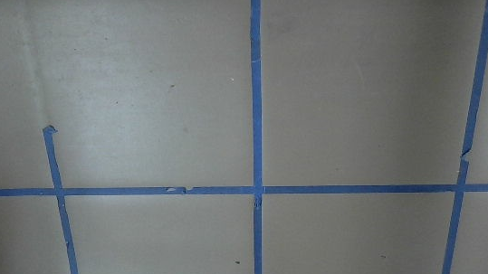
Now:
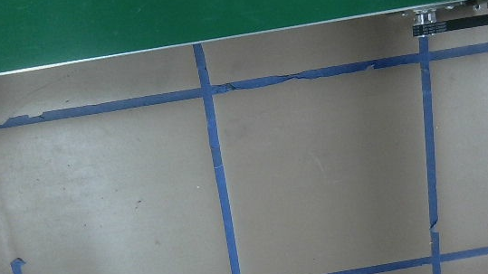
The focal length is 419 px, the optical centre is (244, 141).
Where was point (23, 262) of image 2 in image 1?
[54, 130]
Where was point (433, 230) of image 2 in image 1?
[464, 158]
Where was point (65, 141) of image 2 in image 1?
[105, 12]
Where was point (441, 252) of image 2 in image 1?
[467, 182]
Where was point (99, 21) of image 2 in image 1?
out of view
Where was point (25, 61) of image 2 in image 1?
out of view
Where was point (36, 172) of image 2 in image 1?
[74, 41]
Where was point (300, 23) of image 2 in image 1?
out of view
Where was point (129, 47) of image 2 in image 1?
out of view
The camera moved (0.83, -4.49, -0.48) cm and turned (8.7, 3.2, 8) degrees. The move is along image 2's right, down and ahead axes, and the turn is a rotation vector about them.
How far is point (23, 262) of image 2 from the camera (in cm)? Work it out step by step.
Match in image 1: (54, 130)
Lens distortion: small
Without the rotation = (54, 130) rotated by (-8.7, -3.2, -8) degrees = (27, 224)
Parallax in y = 224 - 262 = -38 px
Pixels from centre = 224 - 141 = 83 px
Depth = (focal length · move down - pixels from centre · move ahead) / parallax = (419 · (-4.49) - 83 · (-0.48)) / (-38) = (-1881.31 - (-39.84)) / (-38) = -1841.47 / (-38) = 48.5 cm
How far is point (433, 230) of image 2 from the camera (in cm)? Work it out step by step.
Match in image 1: (464, 158)
Lens distortion: small
Without the rotation = (464, 158) rotated by (-8.7, -3.2, -8) degrees = (442, 192)
Parallax in y = 192 - 230 = -38 px
Pixels from centre = 192 - 141 = 51 px
Depth = (focal length · move down - pixels from centre · move ahead) / parallax = (419 · (-4.49) - 51 · (-0.48)) / (-38) = (-1881.31 - (-24.48)) / (-38) = -1856.83 / (-38) = 48.9 cm
